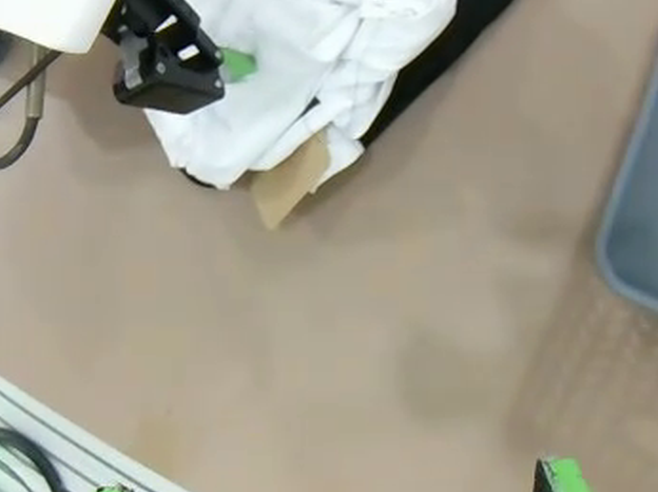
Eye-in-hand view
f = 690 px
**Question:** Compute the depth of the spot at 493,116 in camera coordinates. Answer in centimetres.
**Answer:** ~44.8 cm

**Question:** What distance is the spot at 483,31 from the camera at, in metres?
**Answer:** ~0.453 m

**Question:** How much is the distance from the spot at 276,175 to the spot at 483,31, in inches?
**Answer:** ~6.8 in

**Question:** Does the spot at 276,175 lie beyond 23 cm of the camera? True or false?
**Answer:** true

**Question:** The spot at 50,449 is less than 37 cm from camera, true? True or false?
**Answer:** false

